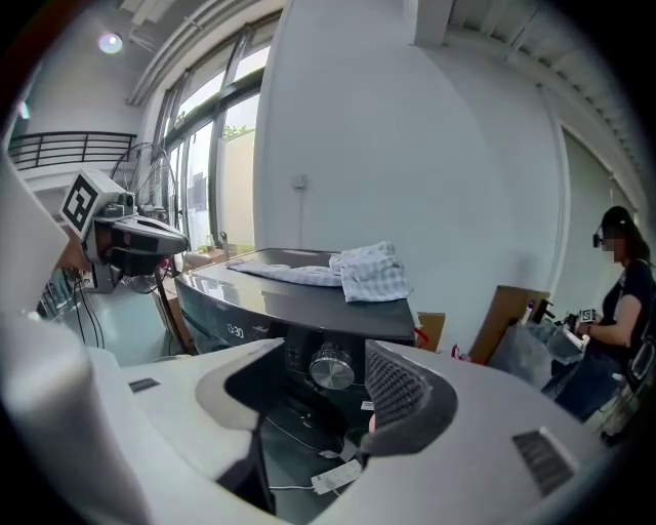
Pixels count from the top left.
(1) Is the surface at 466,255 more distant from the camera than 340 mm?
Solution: Yep
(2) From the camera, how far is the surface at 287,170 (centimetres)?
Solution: From where the picture was taken, the surface at 287,170 is about 88.5 cm away.
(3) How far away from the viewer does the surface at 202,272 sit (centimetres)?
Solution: The surface at 202,272 is at a depth of 38.1 cm.
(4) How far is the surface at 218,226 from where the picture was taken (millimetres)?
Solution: The surface at 218,226 has a depth from the camera of 1558 mm.
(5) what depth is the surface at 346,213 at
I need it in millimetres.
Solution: Relative to the camera, the surface at 346,213 sits at a depth of 857 mm.
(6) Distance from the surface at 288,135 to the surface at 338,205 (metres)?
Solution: The distance from the surface at 338,205 to the surface at 288,135 is 0.584 m.
